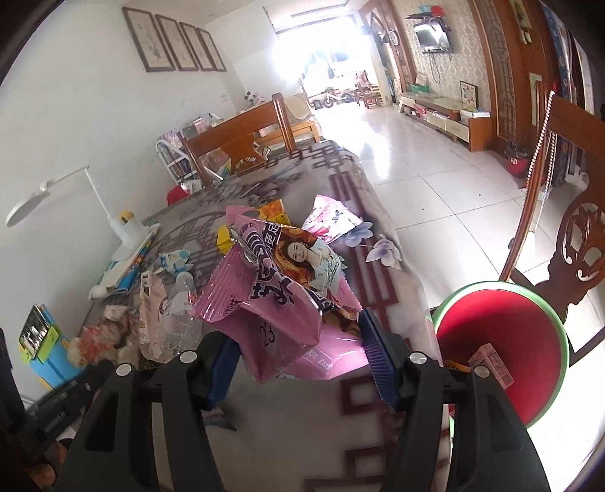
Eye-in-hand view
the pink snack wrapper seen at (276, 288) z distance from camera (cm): 9.9
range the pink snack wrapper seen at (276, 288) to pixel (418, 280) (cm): 23.2
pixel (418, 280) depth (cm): 26.8
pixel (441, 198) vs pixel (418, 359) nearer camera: pixel (418, 359)
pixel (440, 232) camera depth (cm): 123.8
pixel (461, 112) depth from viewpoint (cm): 167.6
